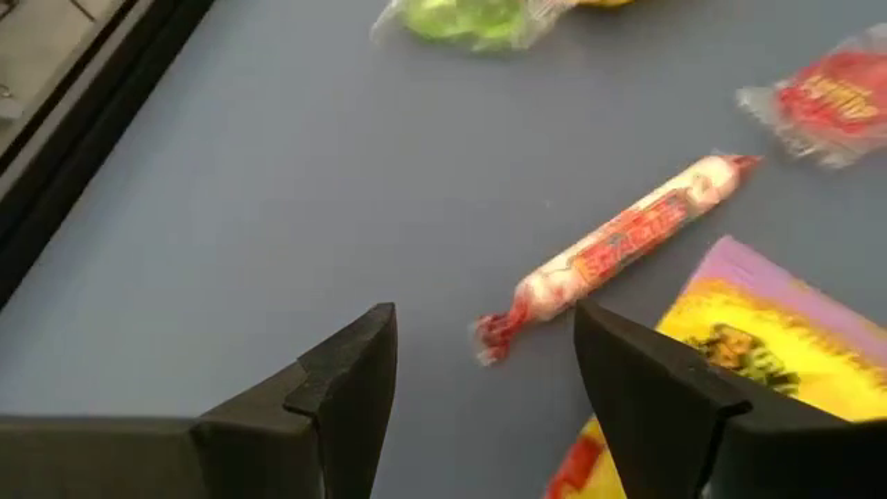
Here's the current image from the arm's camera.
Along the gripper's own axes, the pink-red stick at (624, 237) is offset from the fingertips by 34 mm to the right, 21 mm up and 10 mm forward.
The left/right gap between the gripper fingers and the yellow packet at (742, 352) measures 54 mm to the right.
